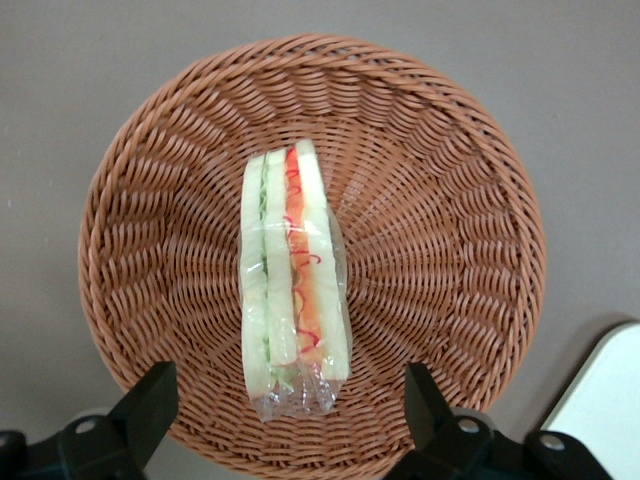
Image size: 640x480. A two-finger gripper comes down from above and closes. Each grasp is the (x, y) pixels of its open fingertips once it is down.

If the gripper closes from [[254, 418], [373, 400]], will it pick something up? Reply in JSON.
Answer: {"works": false, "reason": "slips"}

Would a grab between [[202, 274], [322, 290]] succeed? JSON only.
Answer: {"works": false, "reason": "finger_hits_object"}

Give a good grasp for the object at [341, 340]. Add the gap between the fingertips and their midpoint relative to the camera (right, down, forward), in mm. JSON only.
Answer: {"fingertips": [[216, 329], [373, 286]], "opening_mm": 84, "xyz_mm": [-15, 32, 197]}

